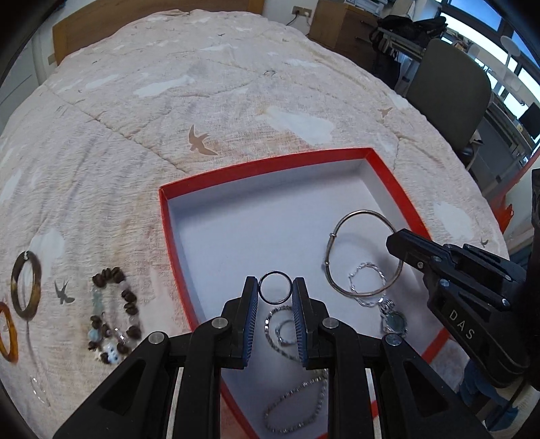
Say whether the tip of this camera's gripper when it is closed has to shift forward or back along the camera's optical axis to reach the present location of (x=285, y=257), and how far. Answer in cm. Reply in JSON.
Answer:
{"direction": "forward", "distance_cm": 3.1}

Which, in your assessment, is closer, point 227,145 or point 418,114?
point 227,145

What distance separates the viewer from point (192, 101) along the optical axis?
24.6cm

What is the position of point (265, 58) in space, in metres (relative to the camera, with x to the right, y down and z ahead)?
(-0.022, -0.439, 0.398)

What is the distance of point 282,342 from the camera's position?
5.23 inches

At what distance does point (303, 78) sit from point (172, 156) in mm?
331

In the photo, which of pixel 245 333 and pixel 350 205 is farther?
pixel 350 205

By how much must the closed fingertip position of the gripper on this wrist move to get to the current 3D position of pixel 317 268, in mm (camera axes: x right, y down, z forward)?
(35, -4, 32)

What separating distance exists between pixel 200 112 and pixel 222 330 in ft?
0.874

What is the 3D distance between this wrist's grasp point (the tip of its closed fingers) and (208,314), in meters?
0.052

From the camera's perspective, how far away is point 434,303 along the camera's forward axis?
0.080 metres

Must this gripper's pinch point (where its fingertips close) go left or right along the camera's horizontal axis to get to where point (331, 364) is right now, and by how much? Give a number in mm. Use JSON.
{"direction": "right", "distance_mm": 22}

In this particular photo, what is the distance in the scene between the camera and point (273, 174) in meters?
0.167

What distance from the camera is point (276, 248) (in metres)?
0.163

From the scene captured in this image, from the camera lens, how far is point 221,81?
29.5 cm

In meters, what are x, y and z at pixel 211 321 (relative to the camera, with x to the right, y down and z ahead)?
(-0.026, 0.038, 0.077)

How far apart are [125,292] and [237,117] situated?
236 mm

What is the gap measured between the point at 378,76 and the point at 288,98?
1414 millimetres

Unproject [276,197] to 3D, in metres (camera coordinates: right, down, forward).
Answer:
(0.002, -0.029, 0.182)

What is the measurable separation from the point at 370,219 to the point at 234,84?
1.014 feet

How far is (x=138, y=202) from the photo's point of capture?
0.155 metres

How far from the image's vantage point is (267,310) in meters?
0.141

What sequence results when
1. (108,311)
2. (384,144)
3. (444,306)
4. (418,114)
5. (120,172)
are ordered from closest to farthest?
(444,306)
(108,311)
(120,172)
(384,144)
(418,114)

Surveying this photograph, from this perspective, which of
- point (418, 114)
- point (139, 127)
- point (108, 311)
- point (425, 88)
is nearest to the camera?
point (108, 311)

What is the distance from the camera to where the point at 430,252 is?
0.115 meters

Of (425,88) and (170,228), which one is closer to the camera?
(170,228)

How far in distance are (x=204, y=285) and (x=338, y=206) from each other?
0.140 metres
